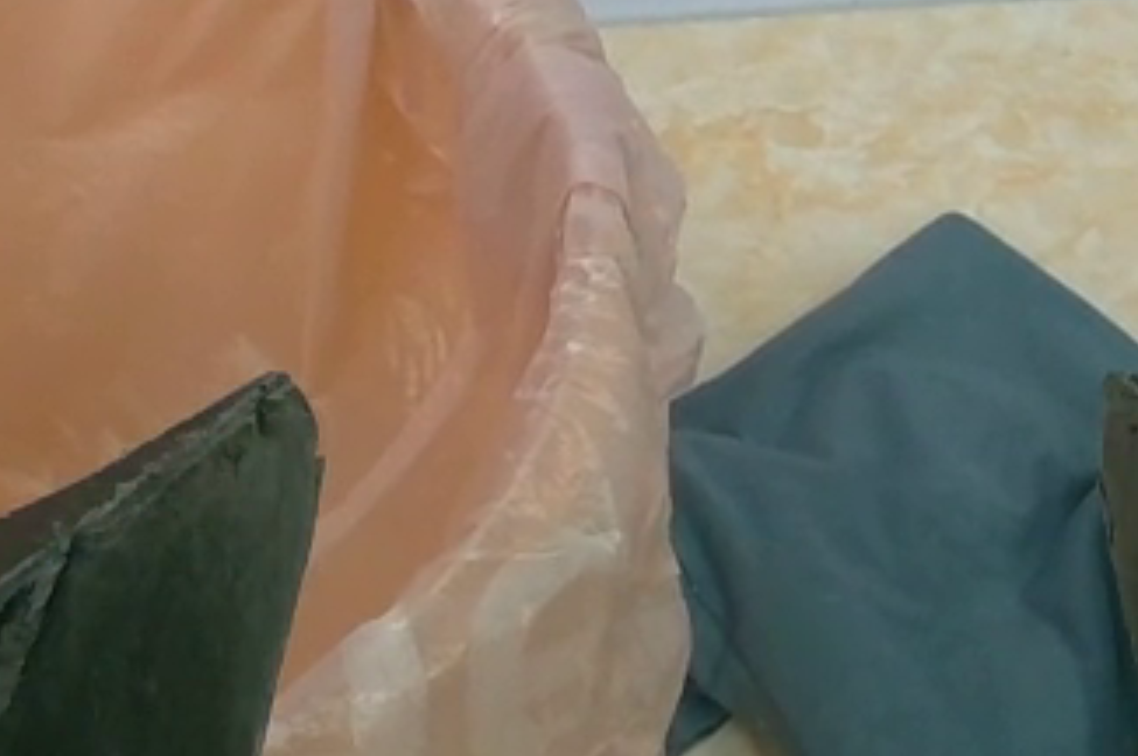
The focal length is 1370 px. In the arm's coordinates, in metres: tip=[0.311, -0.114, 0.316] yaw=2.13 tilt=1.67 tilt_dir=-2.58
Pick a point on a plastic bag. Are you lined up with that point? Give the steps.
Plastic bag: at (89, 232)
Spot straight below the gripper: below the picture
Error right in the picture ~ -0.157 m
Error up in the picture ~ 0.158 m
Picture right, in the arm's axes = (cos(yaw), sin(yaw)) = (cos(2.13), sin(2.13)) = (-0.531, 0.848)
Picture up, in the arm's axes = (-sin(yaw), cos(yaw)) = (-0.848, -0.531)
Move = error right * picture right + error up * picture up = -0.157 * (-0.531, 0.848) + 0.158 * (-0.848, -0.531) = (-0.051, -0.217) m
Target = tip + move = (0.311, -0.114) + (-0.051, -0.217) = (0.260, -0.331) m
Length of the move = sqrt((-0.051)**2 + (-0.217)**2) = 0.223 m
Lined up (within 0.02 m)? 0.223 >= 0.02, so no
